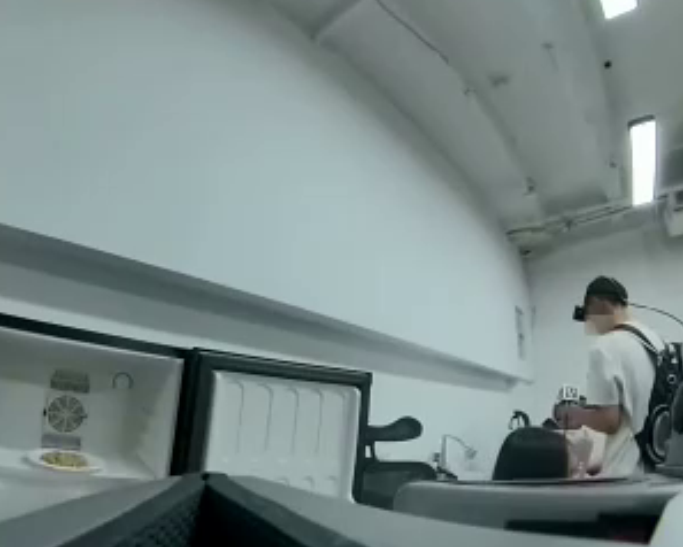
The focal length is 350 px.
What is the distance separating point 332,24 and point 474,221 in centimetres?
202.0

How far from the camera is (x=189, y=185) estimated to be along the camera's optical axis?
95.8 centimetres

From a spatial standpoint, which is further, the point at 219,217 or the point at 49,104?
the point at 219,217

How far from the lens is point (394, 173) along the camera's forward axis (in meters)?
2.085

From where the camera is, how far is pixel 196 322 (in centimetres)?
102.4

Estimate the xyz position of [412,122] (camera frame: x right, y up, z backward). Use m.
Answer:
(0.549, 1.064, -2.574)

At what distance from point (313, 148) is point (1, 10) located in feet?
4.157

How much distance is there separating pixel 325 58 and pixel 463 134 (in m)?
1.336

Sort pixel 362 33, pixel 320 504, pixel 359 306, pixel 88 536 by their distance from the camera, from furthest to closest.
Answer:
pixel 362 33
pixel 359 306
pixel 320 504
pixel 88 536

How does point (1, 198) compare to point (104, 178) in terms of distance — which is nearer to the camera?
point (1, 198)

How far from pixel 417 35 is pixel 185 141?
5.360 feet

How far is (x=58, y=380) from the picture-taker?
0.537 metres

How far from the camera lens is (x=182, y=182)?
3.083 ft

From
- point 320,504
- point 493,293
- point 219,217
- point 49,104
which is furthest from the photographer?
point 493,293

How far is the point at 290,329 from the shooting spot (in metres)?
1.344

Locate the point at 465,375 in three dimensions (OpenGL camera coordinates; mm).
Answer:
(948, -728, -2664)

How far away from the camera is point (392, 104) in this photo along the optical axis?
238.2 centimetres

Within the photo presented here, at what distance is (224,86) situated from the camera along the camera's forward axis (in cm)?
118.9

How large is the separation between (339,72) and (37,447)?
2.195 meters

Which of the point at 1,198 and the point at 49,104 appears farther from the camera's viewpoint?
the point at 49,104

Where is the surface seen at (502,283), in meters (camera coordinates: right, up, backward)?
(1.559, -0.079, -3.536)

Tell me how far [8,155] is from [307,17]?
1.746 m

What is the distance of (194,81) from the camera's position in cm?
107.8
